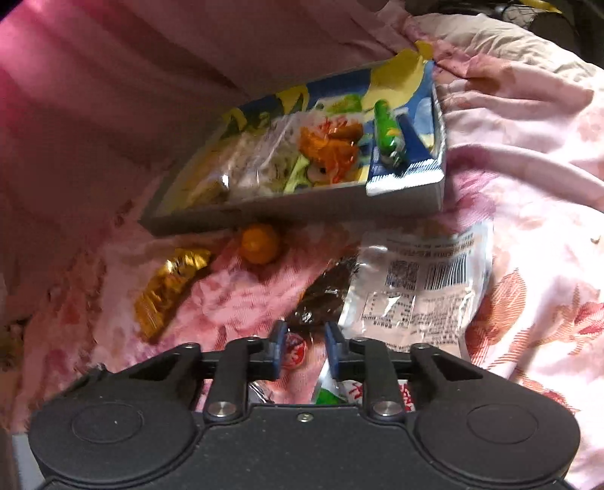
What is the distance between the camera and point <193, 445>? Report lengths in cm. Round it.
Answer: ~4cm
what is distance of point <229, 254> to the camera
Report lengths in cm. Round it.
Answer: ~26cm
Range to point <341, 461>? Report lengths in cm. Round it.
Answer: ~4cm
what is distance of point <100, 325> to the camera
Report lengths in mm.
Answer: ~295mm
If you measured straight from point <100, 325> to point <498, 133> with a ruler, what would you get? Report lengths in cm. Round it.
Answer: ~50cm
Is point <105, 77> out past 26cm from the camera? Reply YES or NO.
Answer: YES
